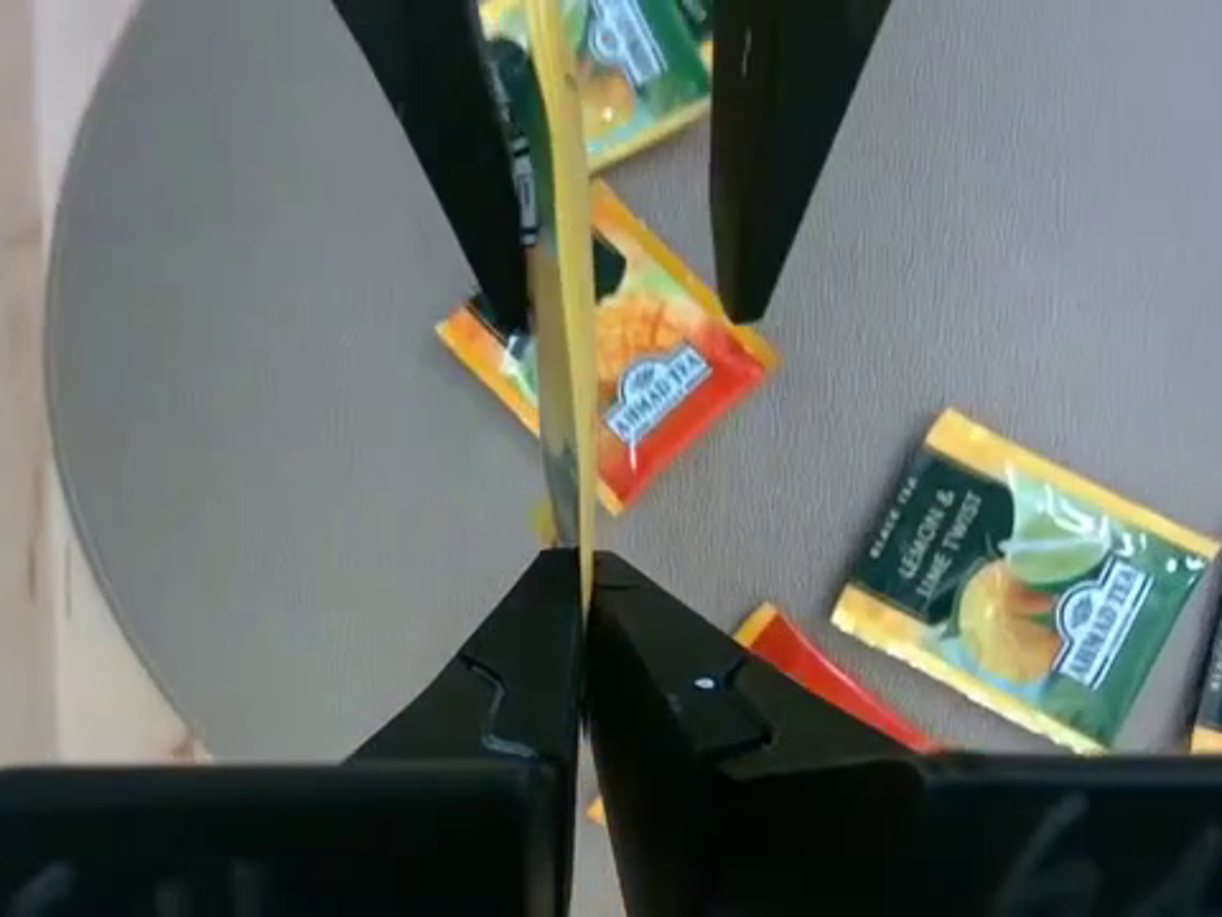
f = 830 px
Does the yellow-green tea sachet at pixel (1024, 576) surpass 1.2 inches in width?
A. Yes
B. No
A

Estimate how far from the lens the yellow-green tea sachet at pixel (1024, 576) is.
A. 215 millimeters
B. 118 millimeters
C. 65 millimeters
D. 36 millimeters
A

